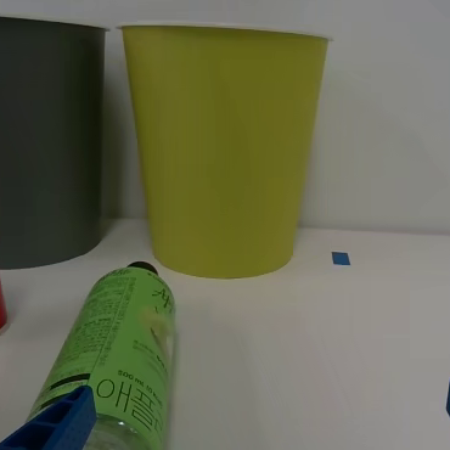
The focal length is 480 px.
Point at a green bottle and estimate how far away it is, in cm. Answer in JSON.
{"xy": [114, 384], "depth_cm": 21.9}
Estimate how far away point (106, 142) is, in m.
0.598
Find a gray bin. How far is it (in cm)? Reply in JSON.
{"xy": [35, 158], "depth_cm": 44.2}
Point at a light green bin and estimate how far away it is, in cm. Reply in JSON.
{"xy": [223, 153], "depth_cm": 42.4}
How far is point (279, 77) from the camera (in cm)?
40.5
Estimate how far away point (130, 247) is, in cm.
54.7
